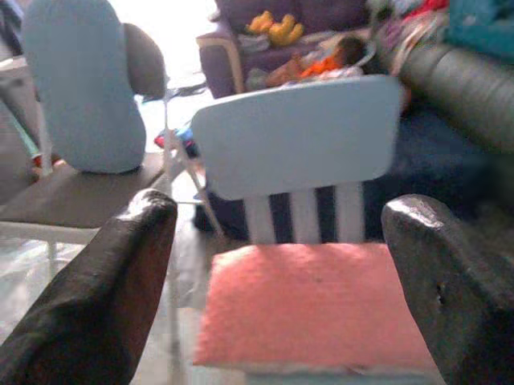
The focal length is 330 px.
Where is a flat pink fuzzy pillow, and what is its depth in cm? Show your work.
Pixel: (310, 300)
Endpoints: (315, 367), (317, 245)
Size in pixels = √((317 - 315)² + (367 - 245)²) = 122 px
Actual size ≈ 21.1 cm
Depth = focal length · actual size / size in pixels = 330 · 21.1 / 122 = 57.1 cm
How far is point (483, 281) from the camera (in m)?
0.06
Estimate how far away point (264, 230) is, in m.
0.66
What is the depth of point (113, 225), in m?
0.08
